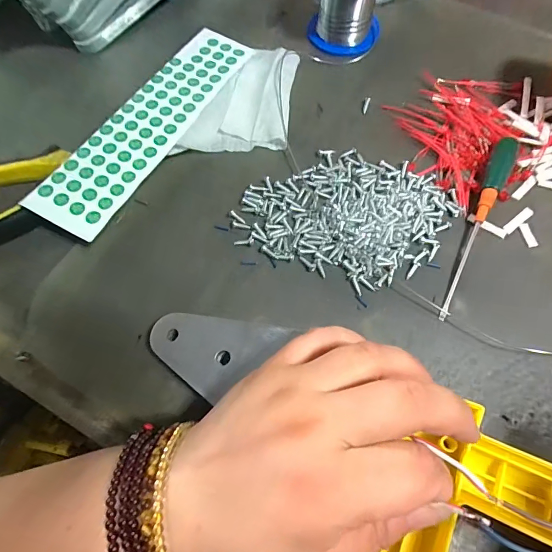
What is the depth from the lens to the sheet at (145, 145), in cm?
29.7
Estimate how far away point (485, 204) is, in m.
0.26
